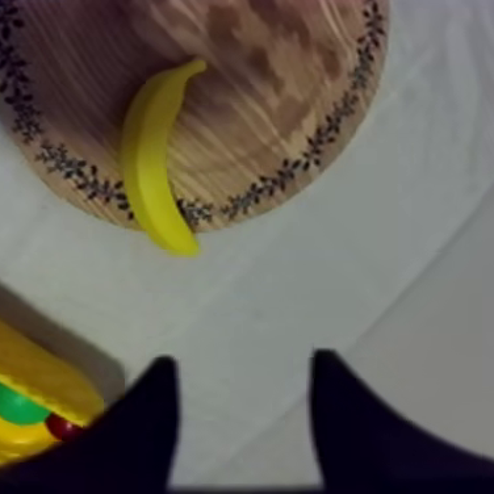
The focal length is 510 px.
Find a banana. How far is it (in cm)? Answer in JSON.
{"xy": [154, 108], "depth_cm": 31.6}
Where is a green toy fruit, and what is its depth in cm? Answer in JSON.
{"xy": [7, 402], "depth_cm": 35.5}
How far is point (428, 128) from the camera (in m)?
0.46
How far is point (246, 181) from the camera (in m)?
0.40
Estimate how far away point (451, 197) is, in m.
0.52
